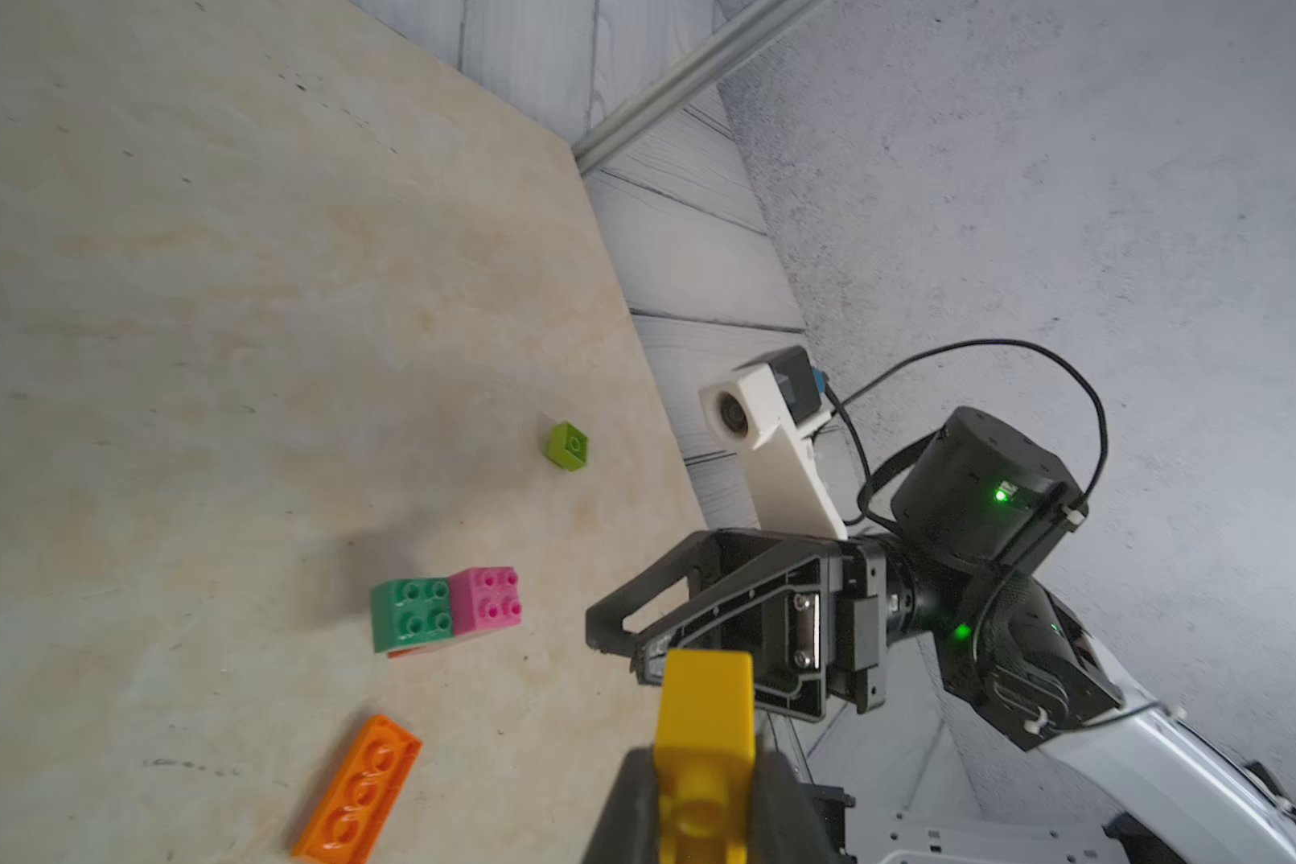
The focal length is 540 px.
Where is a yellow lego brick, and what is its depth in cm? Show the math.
Location: (705, 734)
Edges: (657, 773), (751, 773)
Apparent size = 751 − 657 = 94 px
True size ≈ 1.3 cm
Distance = focal length × true size ÷ apparent size = 540 × 1.3 ÷ 94 = 7.5 cm
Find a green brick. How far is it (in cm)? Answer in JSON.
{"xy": [410, 606], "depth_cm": 27.6}
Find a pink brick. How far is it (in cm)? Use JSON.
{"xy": [486, 589], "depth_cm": 29.2}
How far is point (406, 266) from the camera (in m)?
0.418
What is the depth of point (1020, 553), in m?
0.258
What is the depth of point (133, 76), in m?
0.290
